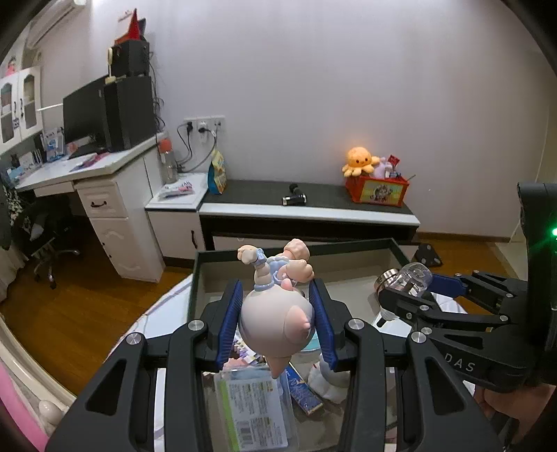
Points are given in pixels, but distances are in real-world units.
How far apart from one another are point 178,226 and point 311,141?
85.2cm

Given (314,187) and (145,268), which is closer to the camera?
(145,268)

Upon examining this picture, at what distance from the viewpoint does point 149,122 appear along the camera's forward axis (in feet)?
3.050

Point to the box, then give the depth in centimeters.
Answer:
[195,278], 22.7 centimeters

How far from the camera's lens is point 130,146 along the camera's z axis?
82.1cm

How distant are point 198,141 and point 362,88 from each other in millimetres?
978

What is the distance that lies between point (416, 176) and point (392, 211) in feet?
1.467

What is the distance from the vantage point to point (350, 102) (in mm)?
979

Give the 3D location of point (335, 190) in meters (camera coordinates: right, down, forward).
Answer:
(0.361, -0.224, 1.204)

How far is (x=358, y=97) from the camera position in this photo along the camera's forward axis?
0.957 m

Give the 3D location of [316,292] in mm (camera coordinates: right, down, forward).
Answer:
(22, 32, 103)

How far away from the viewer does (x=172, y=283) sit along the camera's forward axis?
1.118m

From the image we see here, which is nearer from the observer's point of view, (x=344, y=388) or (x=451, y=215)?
(x=344, y=388)

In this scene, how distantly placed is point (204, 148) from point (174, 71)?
523 mm

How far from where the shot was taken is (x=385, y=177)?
3.498 ft

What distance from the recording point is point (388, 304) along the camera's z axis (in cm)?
14.1

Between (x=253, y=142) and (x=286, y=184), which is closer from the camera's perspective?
(x=253, y=142)

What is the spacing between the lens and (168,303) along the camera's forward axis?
250 mm
